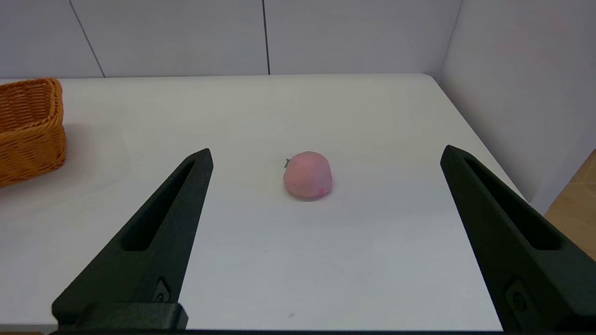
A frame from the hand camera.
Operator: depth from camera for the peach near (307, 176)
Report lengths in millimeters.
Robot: Estimated at 339 mm.
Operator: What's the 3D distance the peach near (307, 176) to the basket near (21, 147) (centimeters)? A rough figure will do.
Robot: approx 37 cm
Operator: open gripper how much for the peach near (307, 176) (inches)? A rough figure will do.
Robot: 2 in wide.
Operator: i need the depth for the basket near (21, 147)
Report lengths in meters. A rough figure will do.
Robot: I'd estimate 0.38 m.
